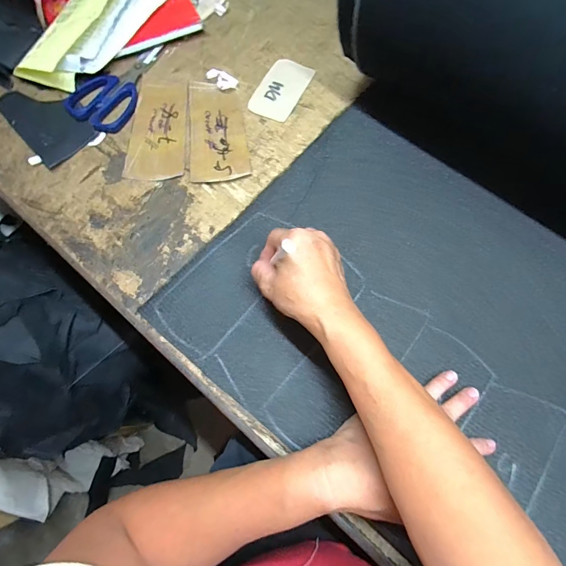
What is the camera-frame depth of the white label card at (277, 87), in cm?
46.4
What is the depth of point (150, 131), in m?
0.45
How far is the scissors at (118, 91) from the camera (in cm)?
46.8
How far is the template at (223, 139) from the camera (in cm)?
44.5
